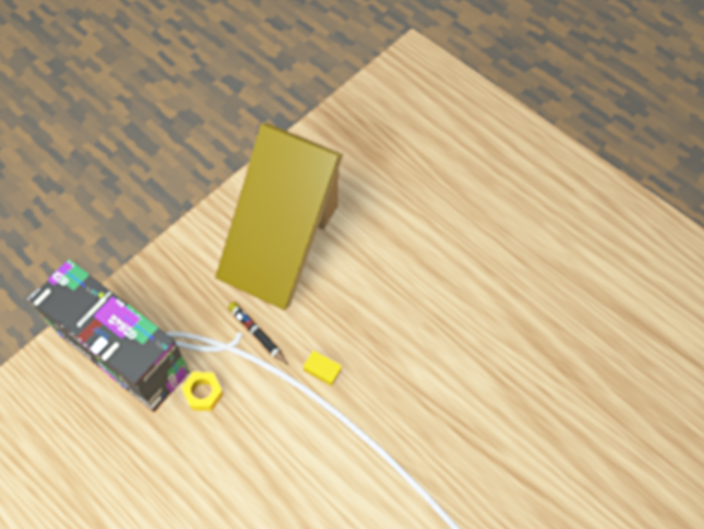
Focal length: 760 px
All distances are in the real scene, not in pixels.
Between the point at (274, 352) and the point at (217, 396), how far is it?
About 7 centimeters.
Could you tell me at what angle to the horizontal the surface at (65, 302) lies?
About 0°.
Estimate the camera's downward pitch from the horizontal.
About 62°.
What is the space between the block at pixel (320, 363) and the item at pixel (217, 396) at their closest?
About 8 centimeters.
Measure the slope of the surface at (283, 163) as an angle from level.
About 45°.
